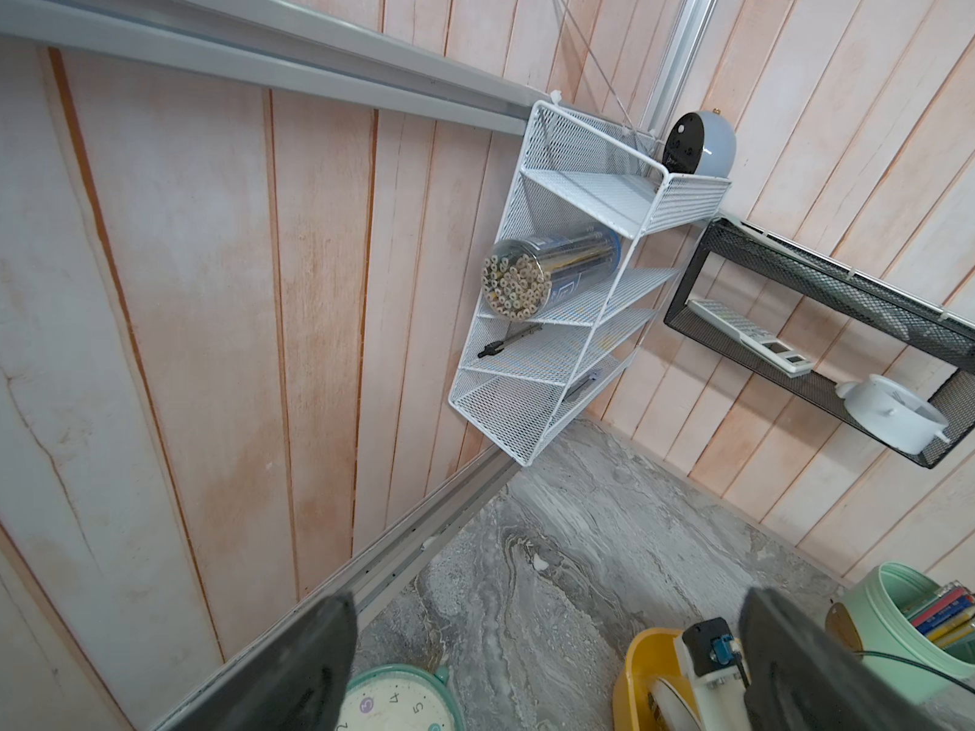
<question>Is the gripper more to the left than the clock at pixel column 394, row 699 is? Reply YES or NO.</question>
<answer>NO</answer>
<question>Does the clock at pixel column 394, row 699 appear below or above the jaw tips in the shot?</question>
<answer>below</answer>
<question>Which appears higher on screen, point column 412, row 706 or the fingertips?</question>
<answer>the fingertips</answer>
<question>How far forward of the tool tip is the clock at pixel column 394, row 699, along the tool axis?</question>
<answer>4.8 in</answer>
